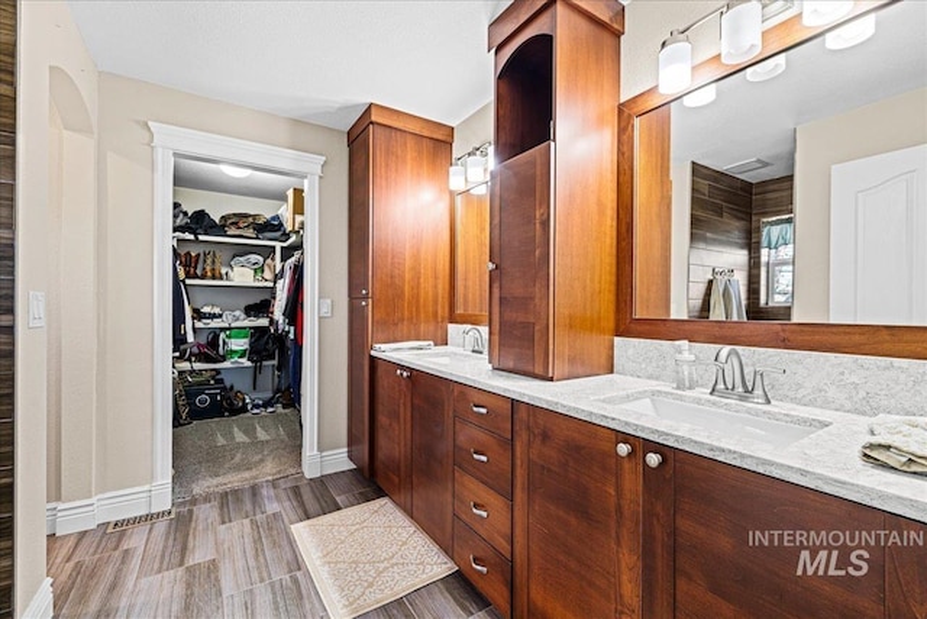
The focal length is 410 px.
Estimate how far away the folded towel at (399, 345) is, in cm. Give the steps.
Endpoints: (372, 347), (434, 344)
Real size ~ 39.6 cm
Size in pixels = sqrt((434 - 372)**2 + (347 - 344)**2) = 62 px
Depth = focal length * real size / size in pixels = 410 * 39.6 / 62 = 261.9 cm
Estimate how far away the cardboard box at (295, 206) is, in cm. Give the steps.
Endpoints: (295, 187), (295, 231)
Real size ~ 38.1 cm
Size in pixels = 231 - 187 = 44 px
Depth = focal length * real size / size in pixels = 410 * 38.1 / 44 = 355.0 cm
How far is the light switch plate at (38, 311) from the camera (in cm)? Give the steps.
Endpoints: (37, 291), (36, 328)
Real size ~ 12.5 cm
Size in pixels = sqrt((37 - 36)**2 + (328 - 291)**2) = 37 px
Depth = focal length * real size / size in pixels = 410 * 12.5 / 37 = 138.5 cm
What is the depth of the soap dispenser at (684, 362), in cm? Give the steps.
Endpoints: (684, 340), (684, 390)
Real size ~ 17.4 cm
Size in pixels = 390 - 340 = 50 px
Depth = focal length * real size / size in pixels = 410 * 17.4 / 50 = 142.7 cm
